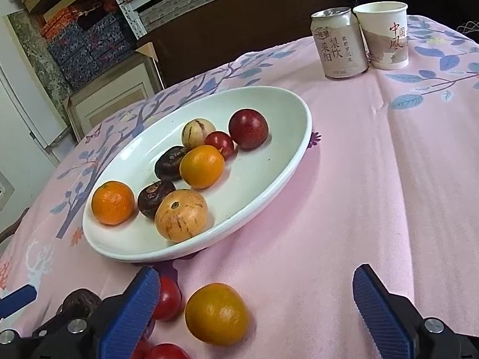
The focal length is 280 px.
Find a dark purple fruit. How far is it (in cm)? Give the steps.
Pixel: (153, 194)
Edge pixels: (142, 213), (165, 180)
Apparent size = √((165 - 142)² + (213 - 180)²) = 40 px
Actual size ≈ 3.7 cm
Depth = focal length · actual size / apparent size = 280 · 3.7 / 40 = 25.9 cm
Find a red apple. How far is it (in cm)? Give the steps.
Pixel: (246, 126)
Edge pixels: (234, 114), (263, 143)
Apparent size = √((263 - 234)² + (143 - 114)²) = 41 px
Actual size ≈ 4.0 cm
Depth = focal length · actual size / apparent size = 280 · 4.0 / 41 = 27.3 cm
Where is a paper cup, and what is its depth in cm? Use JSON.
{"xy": [382, 20], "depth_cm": 26.0}
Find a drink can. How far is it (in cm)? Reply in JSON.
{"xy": [335, 28], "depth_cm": 28.9}
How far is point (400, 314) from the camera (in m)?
0.07
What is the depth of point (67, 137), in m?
1.30
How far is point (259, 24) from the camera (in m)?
0.95
